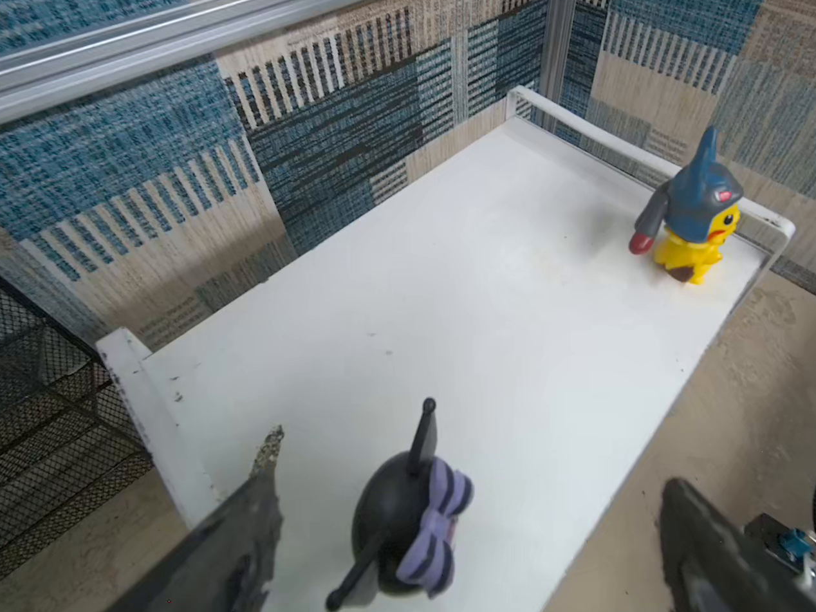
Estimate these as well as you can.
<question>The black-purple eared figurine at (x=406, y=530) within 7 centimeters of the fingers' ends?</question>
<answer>Yes.</answer>
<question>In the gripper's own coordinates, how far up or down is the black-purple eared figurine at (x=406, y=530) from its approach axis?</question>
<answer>2.8 centimeters down.</answer>
